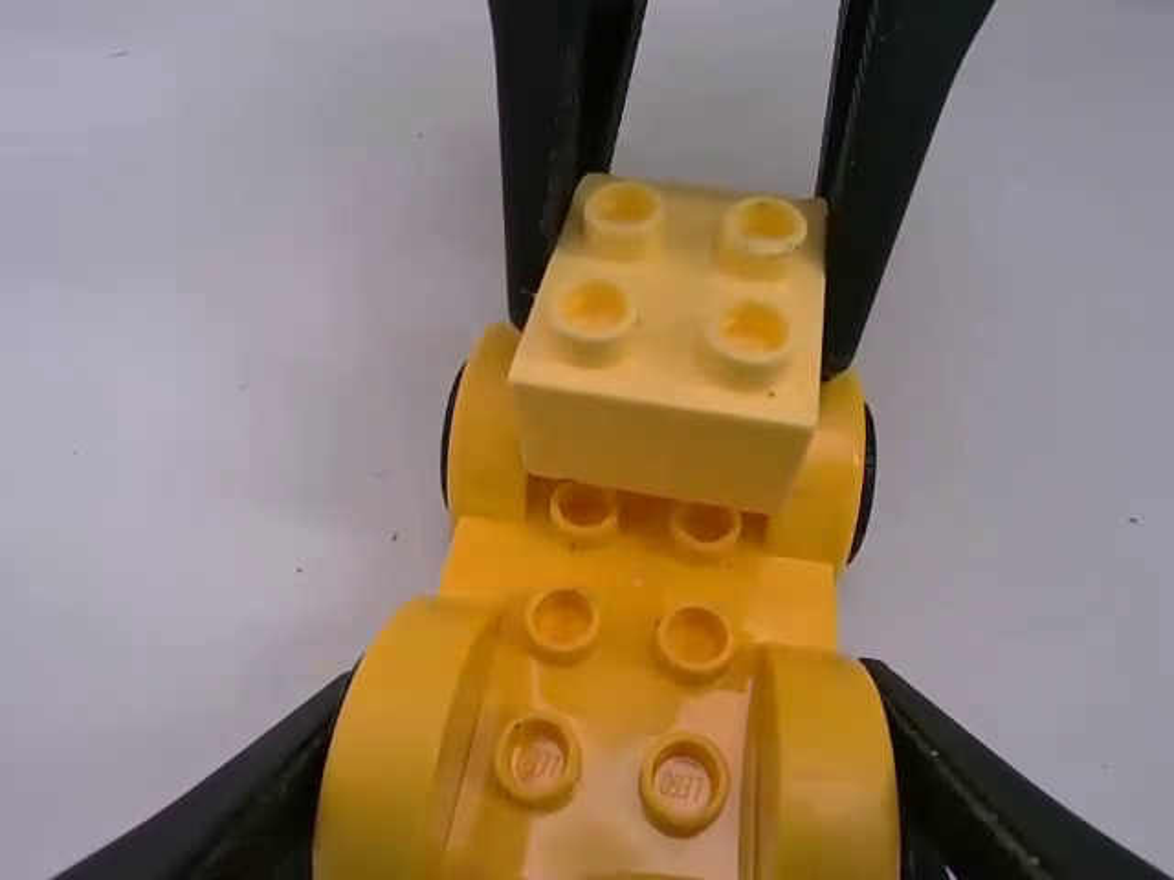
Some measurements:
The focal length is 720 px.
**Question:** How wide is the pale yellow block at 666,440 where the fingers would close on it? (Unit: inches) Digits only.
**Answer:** 1.3

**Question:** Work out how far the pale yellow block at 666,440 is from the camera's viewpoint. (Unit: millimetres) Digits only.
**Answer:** 79

